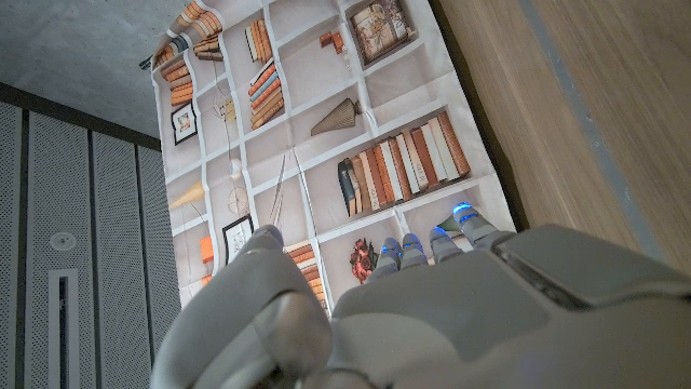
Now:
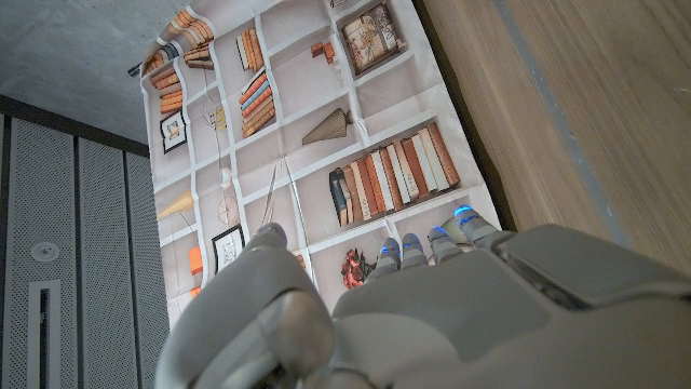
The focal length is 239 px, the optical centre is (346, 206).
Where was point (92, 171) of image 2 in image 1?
[105, 163]
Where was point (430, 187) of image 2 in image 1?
[439, 177]
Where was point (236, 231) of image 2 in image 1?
[246, 221]
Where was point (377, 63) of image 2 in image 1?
[386, 52]
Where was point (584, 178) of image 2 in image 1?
[601, 162]
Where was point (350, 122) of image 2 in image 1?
[359, 112]
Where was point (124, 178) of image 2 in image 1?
[136, 171]
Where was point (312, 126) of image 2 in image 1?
[321, 117]
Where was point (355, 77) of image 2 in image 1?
[364, 66]
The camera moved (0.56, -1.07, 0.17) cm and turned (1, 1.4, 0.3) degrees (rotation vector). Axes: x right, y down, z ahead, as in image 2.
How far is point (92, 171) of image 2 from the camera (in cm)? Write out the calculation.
In image 1: (105, 163)
Lens distortion: small
Corrected for the turn = (105, 163) rotated by (-1, -1.4, -0.3) degrees = (93, 168)
Disparity in y = 168 - 171 = -3 px, too small to triangulate
Depth by eye ≈ 113.0 cm
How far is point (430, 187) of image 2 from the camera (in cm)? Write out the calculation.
In image 1: (439, 177)
Lens distortion: small
Corrected for the turn = (439, 177) rotated by (-1, -1.4, -0.3) degrees = (432, 181)
Disparity in y = 181 - 187 = -6 px, too small to triangulate
Depth by eye ≈ 47.1 cm
